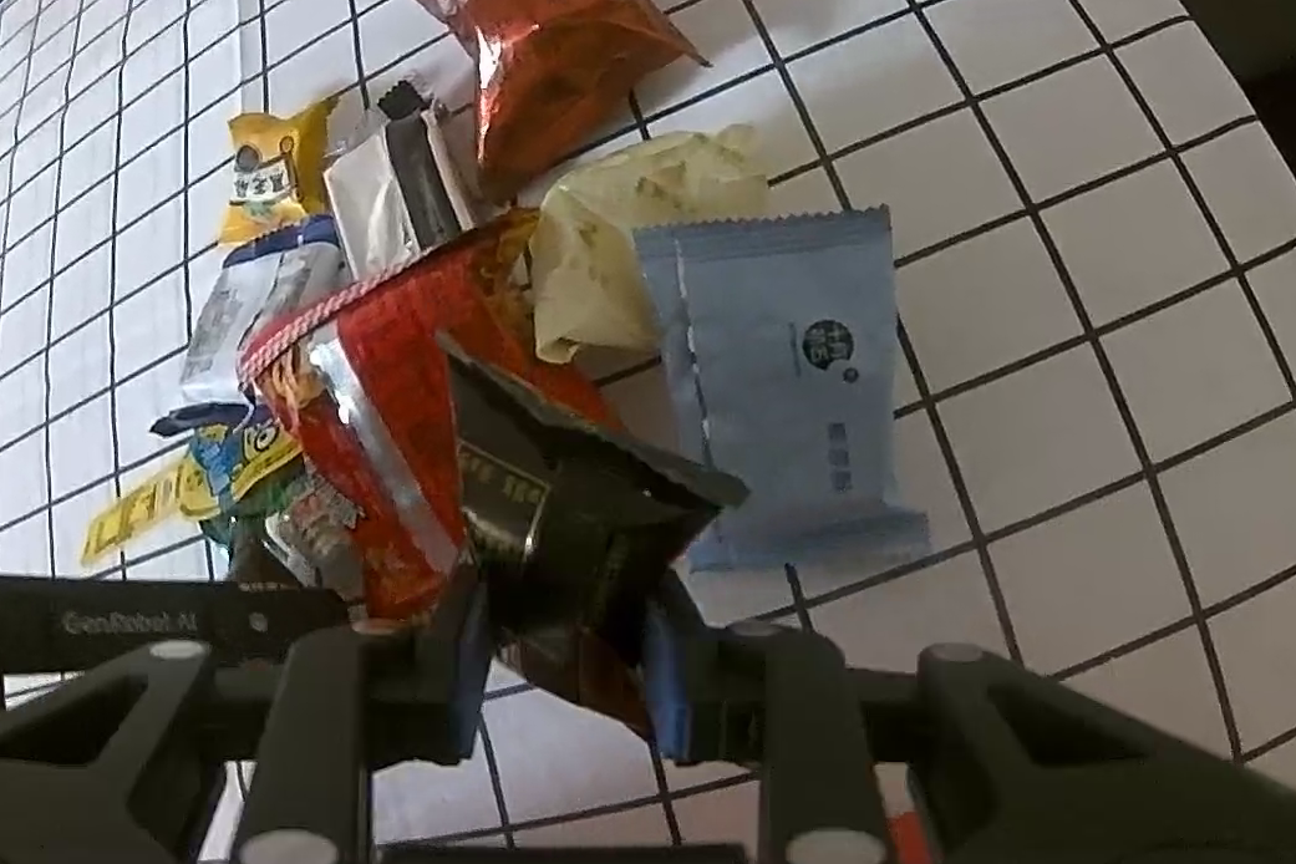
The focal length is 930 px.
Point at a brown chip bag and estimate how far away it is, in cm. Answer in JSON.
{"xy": [562, 34], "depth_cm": 25.7}
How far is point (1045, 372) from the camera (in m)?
0.21
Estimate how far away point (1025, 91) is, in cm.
23.4
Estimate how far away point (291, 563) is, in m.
0.27
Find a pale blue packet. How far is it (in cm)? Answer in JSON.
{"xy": [776, 315], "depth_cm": 20.7}
